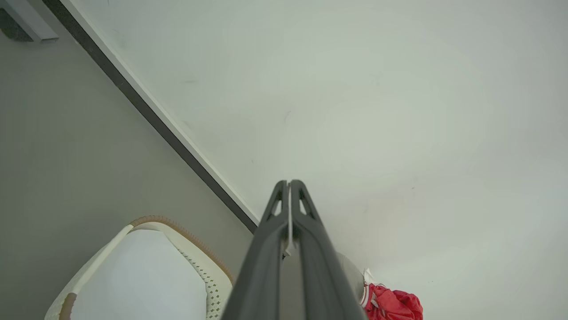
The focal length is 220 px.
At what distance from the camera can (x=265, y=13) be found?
48.5cm

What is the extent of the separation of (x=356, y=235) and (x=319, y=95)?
0.552 m

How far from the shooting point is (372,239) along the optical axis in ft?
2.721

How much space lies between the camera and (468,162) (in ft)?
2.044

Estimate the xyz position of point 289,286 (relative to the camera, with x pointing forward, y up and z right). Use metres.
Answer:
(0.642, -0.356, 0.018)

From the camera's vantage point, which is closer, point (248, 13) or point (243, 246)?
point (248, 13)

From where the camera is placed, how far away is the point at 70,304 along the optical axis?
243 mm

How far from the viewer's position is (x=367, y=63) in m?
0.518

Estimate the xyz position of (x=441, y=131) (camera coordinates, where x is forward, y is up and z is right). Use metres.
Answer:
(0.585, 0.102, 0.434)

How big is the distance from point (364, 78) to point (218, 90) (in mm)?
384

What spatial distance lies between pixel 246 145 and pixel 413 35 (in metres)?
0.507

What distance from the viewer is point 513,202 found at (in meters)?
0.677

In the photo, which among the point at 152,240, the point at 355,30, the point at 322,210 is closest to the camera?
the point at 152,240

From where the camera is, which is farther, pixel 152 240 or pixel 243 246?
pixel 243 246

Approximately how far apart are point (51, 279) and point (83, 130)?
0.319 m

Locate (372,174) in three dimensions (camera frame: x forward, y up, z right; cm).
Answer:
(67.7, -1.9, 27.9)

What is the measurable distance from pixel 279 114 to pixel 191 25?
0.300 meters

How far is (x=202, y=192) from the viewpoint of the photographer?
735 millimetres

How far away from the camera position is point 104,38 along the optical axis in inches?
21.24

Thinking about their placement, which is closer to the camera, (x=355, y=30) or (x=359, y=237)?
(x=355, y=30)

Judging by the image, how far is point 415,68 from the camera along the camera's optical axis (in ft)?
1.682

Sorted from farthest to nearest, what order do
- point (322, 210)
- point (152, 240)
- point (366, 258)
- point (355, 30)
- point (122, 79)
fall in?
point (366, 258)
point (322, 210)
point (122, 79)
point (355, 30)
point (152, 240)

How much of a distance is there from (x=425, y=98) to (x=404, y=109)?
0.056 metres
